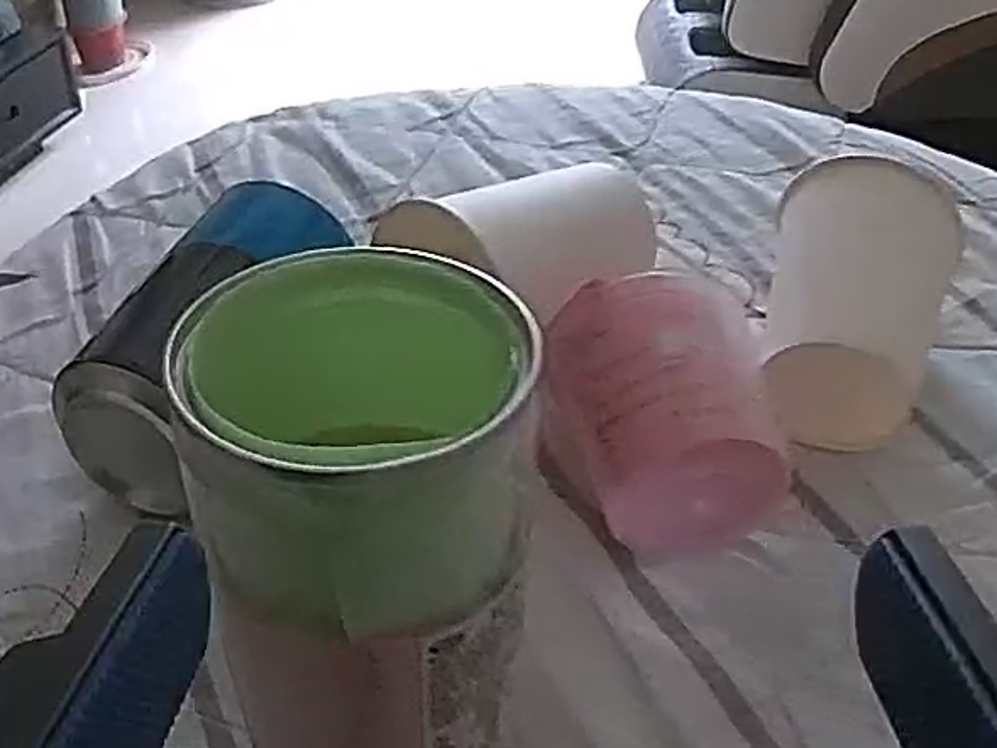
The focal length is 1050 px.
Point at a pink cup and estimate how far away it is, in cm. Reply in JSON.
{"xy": [664, 430], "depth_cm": 27.9}
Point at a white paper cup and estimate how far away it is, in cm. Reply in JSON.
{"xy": [870, 232], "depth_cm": 34.4}
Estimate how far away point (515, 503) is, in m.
0.185
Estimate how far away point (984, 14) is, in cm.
160.4
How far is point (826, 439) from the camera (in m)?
0.334
